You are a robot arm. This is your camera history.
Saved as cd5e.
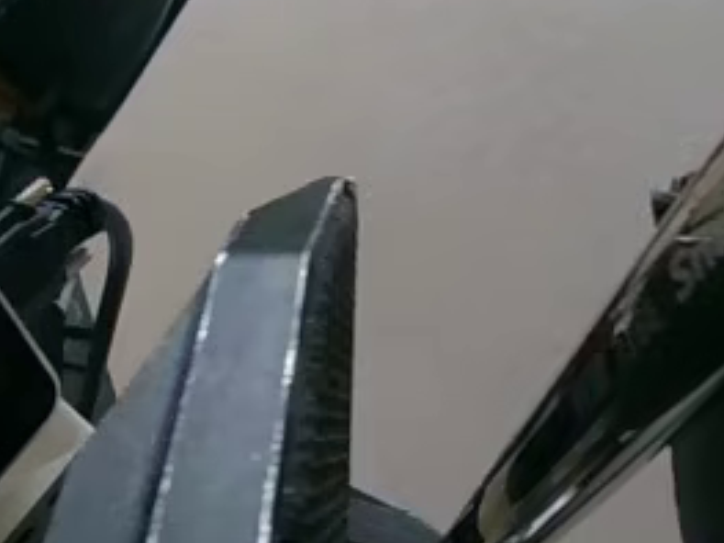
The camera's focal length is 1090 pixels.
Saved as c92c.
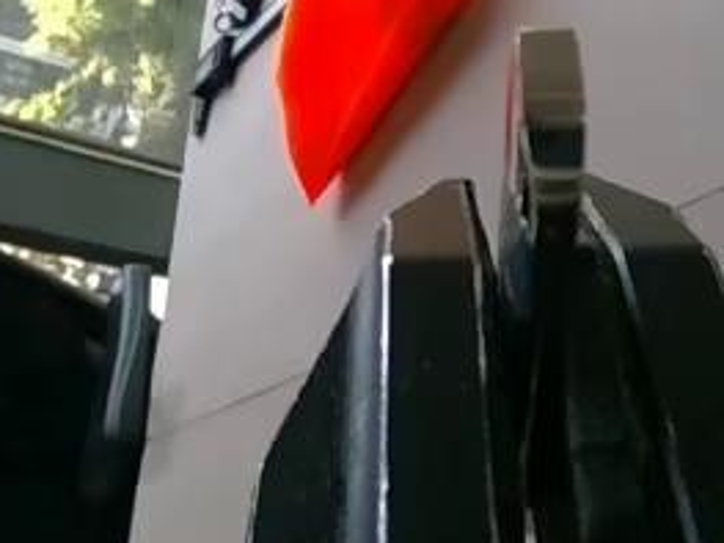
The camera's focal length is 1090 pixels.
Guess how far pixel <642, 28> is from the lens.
Approximately 14.7 inches.
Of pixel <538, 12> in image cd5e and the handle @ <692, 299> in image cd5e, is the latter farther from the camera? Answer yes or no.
No.
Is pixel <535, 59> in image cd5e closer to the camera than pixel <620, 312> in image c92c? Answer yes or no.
No.
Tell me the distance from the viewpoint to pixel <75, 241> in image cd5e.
Approximately 8.9 inches.
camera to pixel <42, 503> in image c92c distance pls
Approximately 40.8 inches.
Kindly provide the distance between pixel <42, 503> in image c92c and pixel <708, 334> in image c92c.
Approximately 40.8 inches.
